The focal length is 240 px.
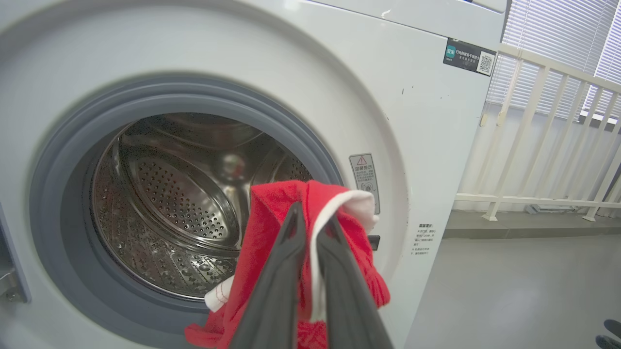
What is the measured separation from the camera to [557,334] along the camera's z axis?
730mm

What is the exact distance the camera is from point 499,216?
4.828ft

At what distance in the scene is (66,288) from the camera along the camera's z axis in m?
0.23

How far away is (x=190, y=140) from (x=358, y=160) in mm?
406

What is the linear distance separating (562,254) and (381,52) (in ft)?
5.77

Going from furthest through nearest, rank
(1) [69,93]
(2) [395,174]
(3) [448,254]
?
(3) [448,254], (2) [395,174], (1) [69,93]

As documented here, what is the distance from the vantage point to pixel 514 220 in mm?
1424

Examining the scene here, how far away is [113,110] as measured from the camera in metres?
0.20

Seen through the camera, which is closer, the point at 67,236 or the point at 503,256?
the point at 67,236

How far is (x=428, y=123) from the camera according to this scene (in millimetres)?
248

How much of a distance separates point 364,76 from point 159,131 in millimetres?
447

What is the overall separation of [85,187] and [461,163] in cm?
41.8

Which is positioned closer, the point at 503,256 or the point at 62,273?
the point at 62,273

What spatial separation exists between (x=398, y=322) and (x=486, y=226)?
137.5cm

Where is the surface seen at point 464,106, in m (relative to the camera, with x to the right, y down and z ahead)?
(0.166, -0.067, 0.251)

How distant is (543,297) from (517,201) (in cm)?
73.2

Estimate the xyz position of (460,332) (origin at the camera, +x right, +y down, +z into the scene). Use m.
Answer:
(0.475, 0.519, 0.720)

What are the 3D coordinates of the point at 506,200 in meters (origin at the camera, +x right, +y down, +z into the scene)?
(1.227, 0.201, 1.436)

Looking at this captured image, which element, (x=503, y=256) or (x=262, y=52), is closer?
(x=262, y=52)

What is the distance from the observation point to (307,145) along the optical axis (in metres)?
0.24

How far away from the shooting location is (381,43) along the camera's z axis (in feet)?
0.70

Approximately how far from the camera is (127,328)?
10.38 inches

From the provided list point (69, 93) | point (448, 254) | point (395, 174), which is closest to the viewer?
point (69, 93)
